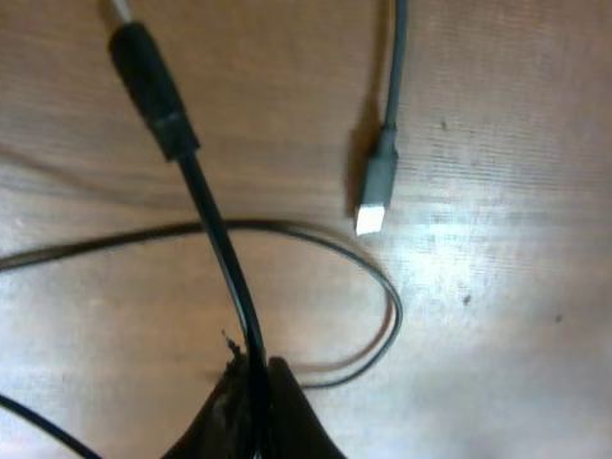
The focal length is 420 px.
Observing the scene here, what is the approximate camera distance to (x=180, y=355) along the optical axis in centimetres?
22.1

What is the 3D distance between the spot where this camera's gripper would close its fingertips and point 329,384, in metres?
0.180

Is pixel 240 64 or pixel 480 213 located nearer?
pixel 240 64

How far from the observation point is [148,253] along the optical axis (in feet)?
0.587

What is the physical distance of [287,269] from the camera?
200mm

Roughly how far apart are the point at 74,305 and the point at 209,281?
2.60 inches

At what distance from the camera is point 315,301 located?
216mm

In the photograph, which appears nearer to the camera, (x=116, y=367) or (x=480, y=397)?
(x=116, y=367)

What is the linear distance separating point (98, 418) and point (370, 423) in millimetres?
183

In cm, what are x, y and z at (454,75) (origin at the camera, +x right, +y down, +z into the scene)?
(5.5, -5.8, 16.0)

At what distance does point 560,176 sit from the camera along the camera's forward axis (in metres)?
0.199

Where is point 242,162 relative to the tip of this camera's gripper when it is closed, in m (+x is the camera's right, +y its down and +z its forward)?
(-0.015, -0.060, 0.069)

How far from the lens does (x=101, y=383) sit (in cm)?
22.3

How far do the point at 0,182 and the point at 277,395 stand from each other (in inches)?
5.61

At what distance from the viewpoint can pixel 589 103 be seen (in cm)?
17.9

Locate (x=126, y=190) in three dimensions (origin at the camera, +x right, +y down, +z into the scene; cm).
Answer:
(-7.2, -1.6, 16.0)

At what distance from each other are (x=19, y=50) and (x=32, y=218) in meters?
0.066

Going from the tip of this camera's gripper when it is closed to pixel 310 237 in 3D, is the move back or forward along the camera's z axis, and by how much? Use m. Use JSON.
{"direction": "forward", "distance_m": 0.095}

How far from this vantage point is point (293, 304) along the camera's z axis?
214 mm

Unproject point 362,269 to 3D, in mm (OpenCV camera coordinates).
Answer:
(28, 20, 209)

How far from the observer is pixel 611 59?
0.170 m

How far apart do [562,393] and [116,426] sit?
315mm

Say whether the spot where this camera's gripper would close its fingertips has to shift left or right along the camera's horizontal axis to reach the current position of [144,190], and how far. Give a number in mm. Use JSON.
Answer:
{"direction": "left", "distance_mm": 55}

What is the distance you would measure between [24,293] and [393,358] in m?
0.205

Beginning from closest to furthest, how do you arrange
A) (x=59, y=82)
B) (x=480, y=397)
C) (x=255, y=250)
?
1. (x=59, y=82)
2. (x=255, y=250)
3. (x=480, y=397)

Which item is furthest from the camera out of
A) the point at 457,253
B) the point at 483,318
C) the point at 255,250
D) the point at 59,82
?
the point at 483,318

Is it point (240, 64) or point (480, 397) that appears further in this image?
point (480, 397)
